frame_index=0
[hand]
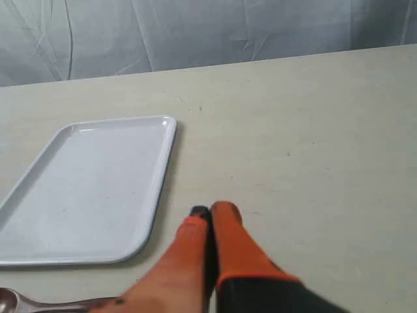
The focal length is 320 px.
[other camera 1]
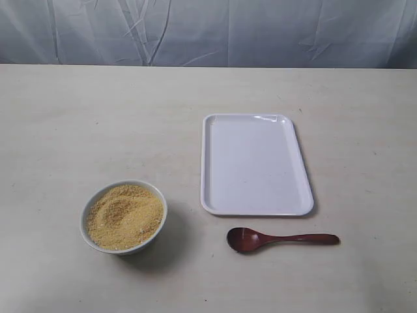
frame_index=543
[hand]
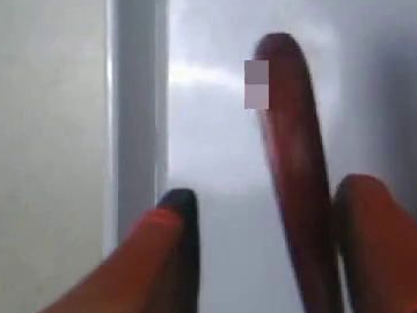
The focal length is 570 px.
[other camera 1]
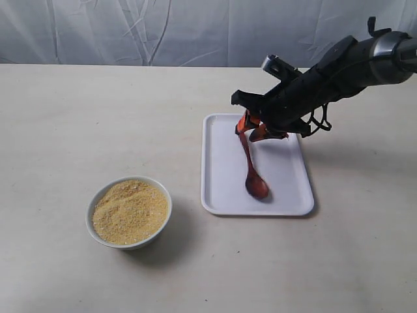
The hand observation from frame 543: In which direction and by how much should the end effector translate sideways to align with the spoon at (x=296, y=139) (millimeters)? 4 to the right
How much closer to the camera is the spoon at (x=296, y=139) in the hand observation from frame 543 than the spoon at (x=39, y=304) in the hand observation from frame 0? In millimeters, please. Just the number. 190
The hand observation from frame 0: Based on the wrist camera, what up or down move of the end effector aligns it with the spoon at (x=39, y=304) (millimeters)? 163 down
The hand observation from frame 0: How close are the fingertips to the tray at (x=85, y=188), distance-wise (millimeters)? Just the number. 328
